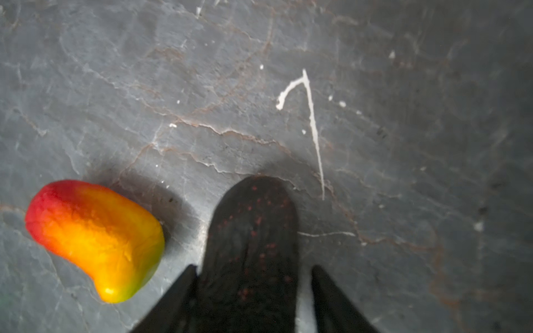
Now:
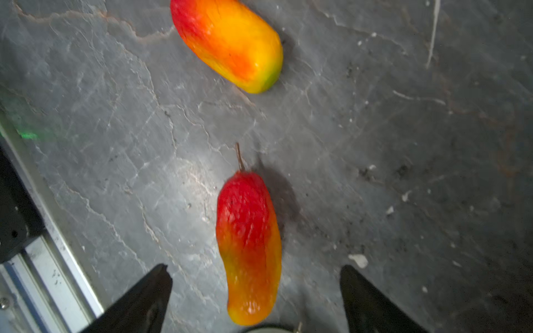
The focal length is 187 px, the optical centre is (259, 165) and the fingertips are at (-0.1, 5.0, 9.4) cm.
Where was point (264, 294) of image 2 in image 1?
out of view
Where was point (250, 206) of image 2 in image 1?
out of view
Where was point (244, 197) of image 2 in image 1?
out of view
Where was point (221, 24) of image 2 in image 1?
[71, 246]
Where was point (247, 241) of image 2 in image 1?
out of view
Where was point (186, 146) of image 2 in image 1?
[98, 329]
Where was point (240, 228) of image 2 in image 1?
out of view
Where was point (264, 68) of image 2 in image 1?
[122, 286]
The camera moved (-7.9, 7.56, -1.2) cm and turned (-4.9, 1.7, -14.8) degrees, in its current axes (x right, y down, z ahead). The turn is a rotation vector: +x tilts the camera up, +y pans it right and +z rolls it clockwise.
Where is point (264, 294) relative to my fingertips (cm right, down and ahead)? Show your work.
Same point in image 1: out of view, so can't triangulate
Depth by eye ≈ 10.7 cm
Right of the camera ≈ 0.3 cm
Down from the camera ≈ 6.9 cm
From the fingertips = (right, down, depth) - fingertips = (0.3, 6.9, 10.7) - (-0.1, 5.0, 9.4) = (0.4, 1.9, 1.3) cm
Is that point where the fingertips would close? no
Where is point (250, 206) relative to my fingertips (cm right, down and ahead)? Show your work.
Same point in image 1: out of view, so can't triangulate
Depth by eye ≈ 10.6 cm
Right of the camera = (x - centre x) · depth / focal length = (250 - 259) · 10.6 / 187 = -0.5 cm
Down from the camera = (y - centre y) · depth / focal length = (206 - 165) · 10.6 / 187 = 2.3 cm
From the fingertips = (right, down, depth) - fingertips = (-0.5, 2.3, 10.6) - (-0.1, 5.0, 9.4) = (-0.4, -2.7, 1.2) cm
Is that point where the fingertips would close? no
